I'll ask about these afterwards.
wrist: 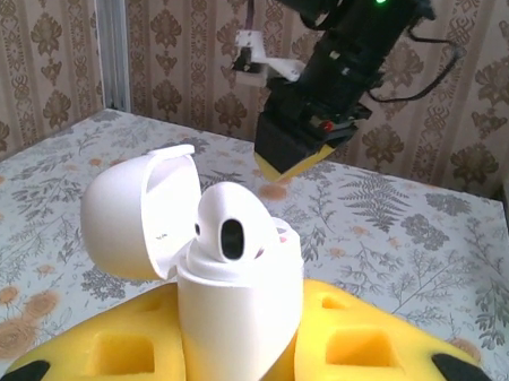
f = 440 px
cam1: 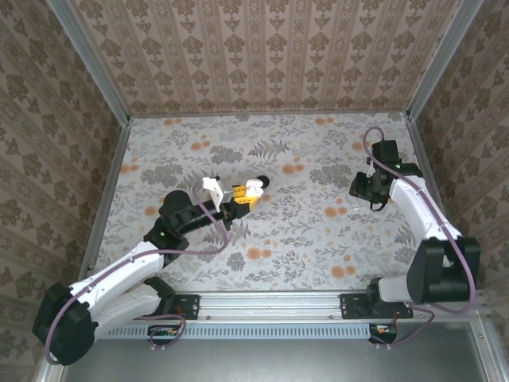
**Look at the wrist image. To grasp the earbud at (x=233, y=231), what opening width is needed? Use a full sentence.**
The width of the earbud at (x=233, y=231) is 12mm.

